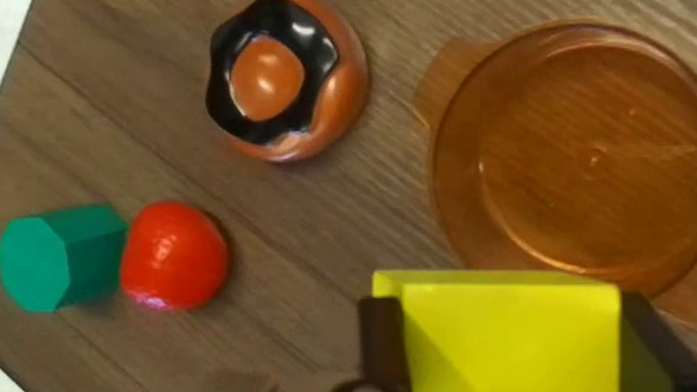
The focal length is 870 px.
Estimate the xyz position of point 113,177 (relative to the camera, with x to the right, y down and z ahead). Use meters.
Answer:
(-0.098, -0.008, 0.364)

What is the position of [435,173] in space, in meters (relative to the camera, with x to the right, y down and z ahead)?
(0.027, -0.007, 0.268)

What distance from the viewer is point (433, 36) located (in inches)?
11.70

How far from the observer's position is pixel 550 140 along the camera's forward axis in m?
0.281

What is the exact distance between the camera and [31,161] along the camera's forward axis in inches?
15.11

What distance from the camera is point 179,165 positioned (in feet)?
1.144

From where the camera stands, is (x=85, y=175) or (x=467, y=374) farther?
(x=85, y=175)

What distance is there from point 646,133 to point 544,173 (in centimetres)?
3.4

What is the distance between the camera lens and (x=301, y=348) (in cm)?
33.5

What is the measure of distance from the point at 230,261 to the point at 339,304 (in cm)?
5.0

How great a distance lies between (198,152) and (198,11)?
5.3cm

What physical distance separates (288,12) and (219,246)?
90mm

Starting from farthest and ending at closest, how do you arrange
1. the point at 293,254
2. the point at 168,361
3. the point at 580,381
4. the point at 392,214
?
the point at 168,361
the point at 293,254
the point at 392,214
the point at 580,381

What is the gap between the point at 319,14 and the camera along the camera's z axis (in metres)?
0.293

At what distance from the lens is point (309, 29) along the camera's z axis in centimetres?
29.1

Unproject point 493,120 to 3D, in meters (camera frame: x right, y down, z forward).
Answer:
(0.048, -0.025, 0.287)

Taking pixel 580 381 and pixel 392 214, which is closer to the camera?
pixel 580 381

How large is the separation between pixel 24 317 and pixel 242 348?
11.9 centimetres

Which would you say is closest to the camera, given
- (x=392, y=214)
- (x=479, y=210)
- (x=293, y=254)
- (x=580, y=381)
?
(x=580, y=381)

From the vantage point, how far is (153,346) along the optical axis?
0.367 m

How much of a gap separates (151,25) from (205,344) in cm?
12.9

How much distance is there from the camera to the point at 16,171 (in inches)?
15.31
